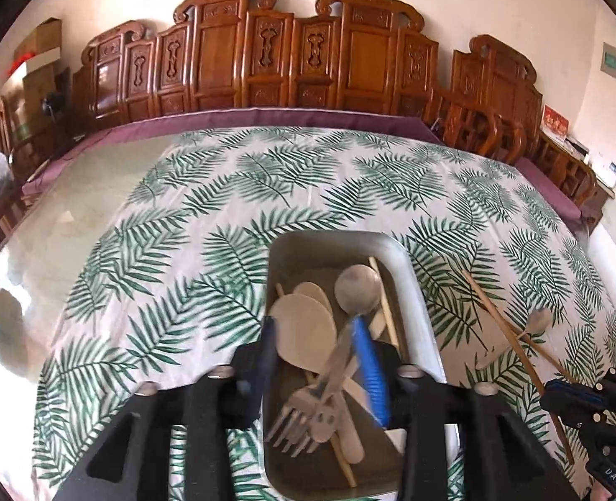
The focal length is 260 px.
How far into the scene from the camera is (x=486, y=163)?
1.801 feet

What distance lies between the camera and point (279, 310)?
0.622ft

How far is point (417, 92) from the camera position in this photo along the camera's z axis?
99.5 centimetres

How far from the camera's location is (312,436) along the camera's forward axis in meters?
0.137

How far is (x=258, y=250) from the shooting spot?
282mm

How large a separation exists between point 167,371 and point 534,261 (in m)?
0.513

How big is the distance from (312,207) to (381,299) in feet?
0.541

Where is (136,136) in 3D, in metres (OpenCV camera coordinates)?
(-0.746, -0.497, 0.851)

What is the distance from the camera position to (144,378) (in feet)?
0.563

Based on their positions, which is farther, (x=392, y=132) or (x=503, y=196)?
(x=392, y=132)

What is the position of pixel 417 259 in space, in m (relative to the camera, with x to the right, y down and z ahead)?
(0.130, 0.010, 0.284)

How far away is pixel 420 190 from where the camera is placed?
1.297ft

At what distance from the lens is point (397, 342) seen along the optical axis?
200 mm

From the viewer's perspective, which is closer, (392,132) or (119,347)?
(119,347)

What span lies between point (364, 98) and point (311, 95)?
247mm

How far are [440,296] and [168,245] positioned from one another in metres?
0.321

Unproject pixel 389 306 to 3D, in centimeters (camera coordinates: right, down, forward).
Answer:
(7.5, 5.2, 22.6)

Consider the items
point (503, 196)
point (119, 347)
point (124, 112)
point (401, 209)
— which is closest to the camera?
point (119, 347)

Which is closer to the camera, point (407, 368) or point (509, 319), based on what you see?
point (407, 368)

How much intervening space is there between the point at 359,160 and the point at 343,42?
2.950ft

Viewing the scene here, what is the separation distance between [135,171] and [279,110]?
75.4cm

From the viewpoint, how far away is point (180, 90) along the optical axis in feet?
3.213

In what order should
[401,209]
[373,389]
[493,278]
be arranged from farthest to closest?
[401,209]
[493,278]
[373,389]
